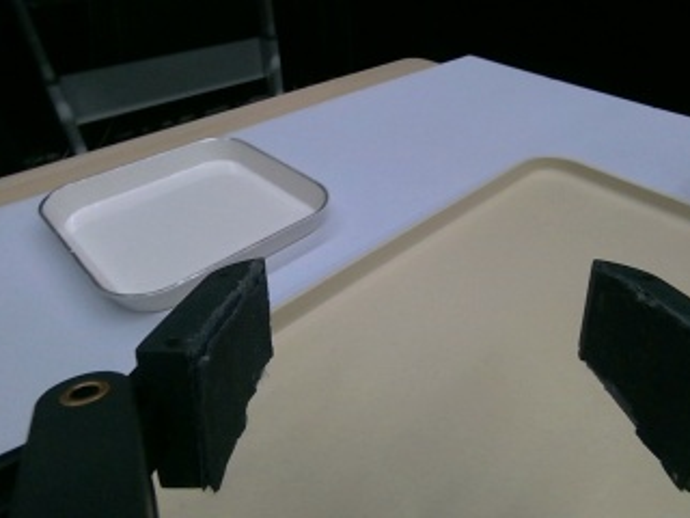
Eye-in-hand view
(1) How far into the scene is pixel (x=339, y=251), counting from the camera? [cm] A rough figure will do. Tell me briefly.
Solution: Pixel (x=339, y=251) has a depth from the camera of 31 cm.
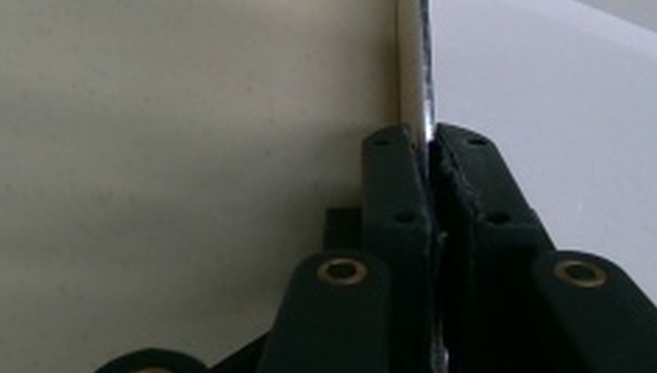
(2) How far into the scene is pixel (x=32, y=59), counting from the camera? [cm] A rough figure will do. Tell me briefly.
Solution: Pixel (x=32, y=59) has a depth from the camera of 10 cm.
